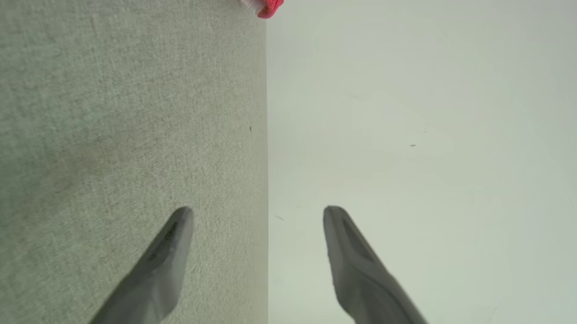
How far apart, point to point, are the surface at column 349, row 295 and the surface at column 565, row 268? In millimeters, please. 628
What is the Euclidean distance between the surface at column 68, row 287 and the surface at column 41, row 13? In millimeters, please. 94
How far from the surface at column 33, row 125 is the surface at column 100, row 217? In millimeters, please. 48
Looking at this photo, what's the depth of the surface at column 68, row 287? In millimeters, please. 111
